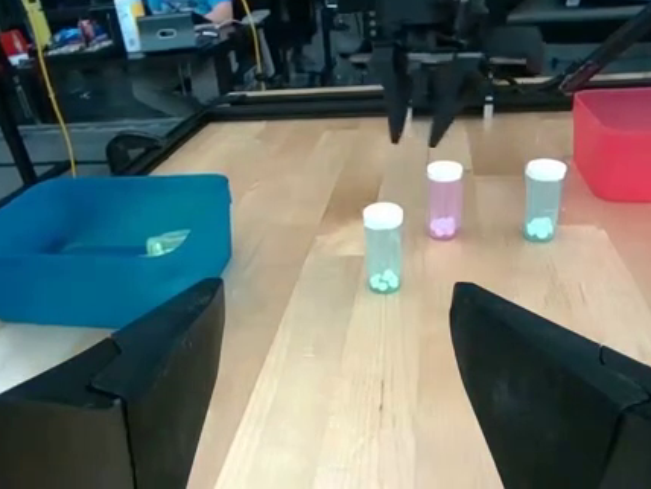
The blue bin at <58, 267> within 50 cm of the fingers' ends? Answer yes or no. yes
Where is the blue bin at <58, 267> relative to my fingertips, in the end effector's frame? left by 16.8 cm, down by 8.6 cm and forward by 19.8 cm
